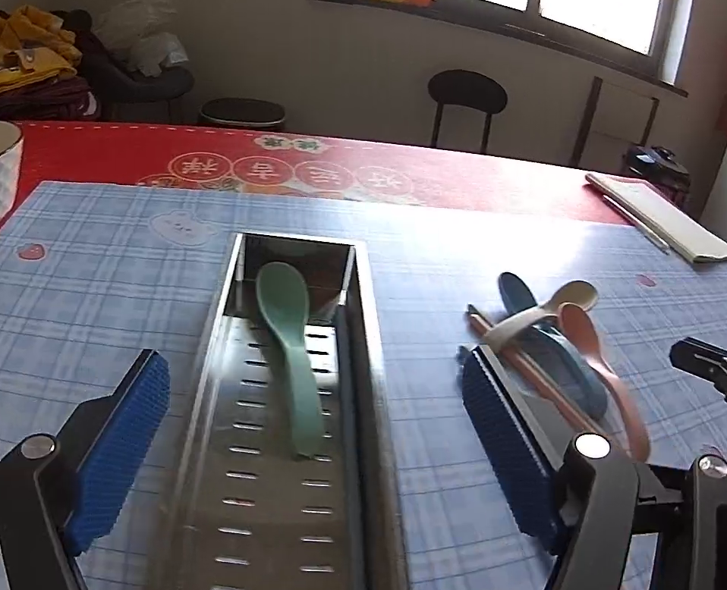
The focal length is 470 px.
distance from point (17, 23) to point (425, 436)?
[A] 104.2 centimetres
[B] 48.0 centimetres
A
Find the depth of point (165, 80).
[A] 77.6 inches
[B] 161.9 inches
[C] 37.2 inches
C
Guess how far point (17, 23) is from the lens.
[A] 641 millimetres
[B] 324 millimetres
A
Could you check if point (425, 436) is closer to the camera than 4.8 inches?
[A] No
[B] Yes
A
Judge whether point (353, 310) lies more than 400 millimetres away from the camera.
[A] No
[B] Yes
A
